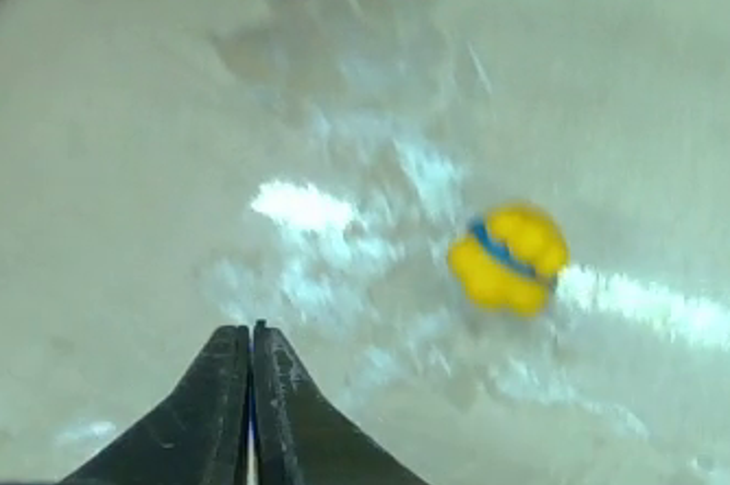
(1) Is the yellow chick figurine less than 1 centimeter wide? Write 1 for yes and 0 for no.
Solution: 0
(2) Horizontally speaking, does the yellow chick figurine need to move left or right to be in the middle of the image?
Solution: left
